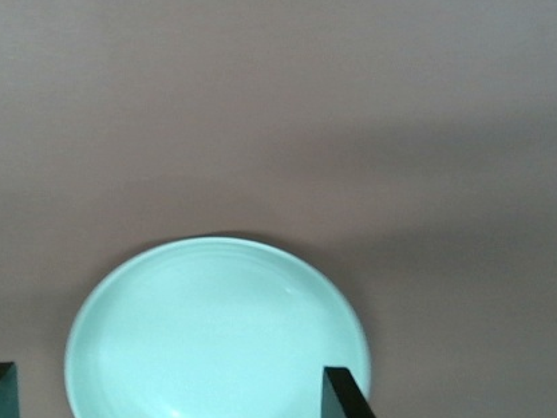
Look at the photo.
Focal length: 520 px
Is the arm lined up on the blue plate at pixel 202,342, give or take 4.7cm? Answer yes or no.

no

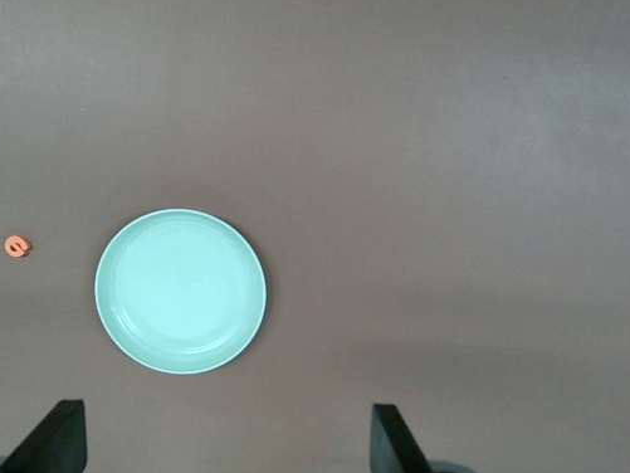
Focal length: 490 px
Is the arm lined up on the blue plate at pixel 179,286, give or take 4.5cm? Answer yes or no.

no

